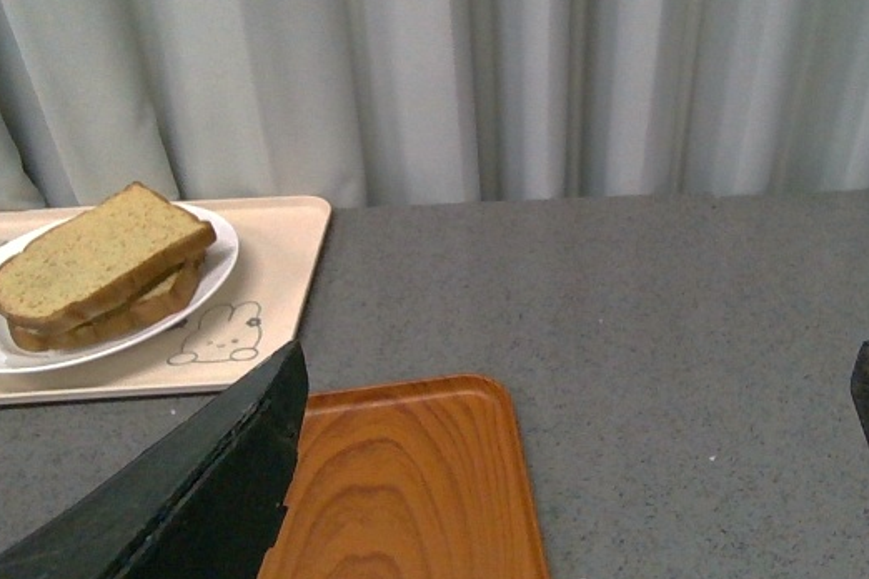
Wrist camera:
Pointing the fingers straight at the orange tray at pixel <408, 501> calls for a shift of 7.0 cm left and 28.0 cm down.
The camera sees the orange tray at pixel <408, 501> at a depth of 39.5 cm.
